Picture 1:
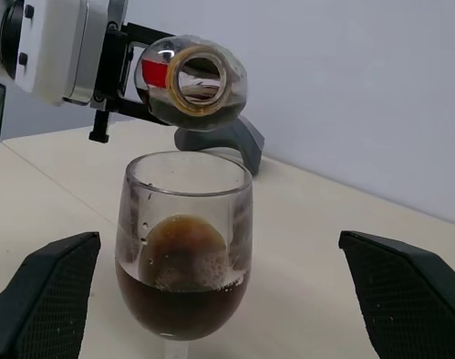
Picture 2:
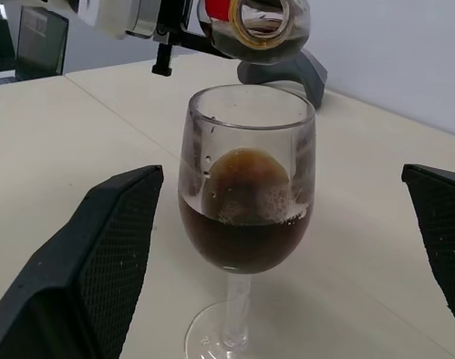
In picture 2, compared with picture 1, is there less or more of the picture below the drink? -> more
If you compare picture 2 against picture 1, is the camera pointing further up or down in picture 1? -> up
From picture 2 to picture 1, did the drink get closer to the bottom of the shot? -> yes
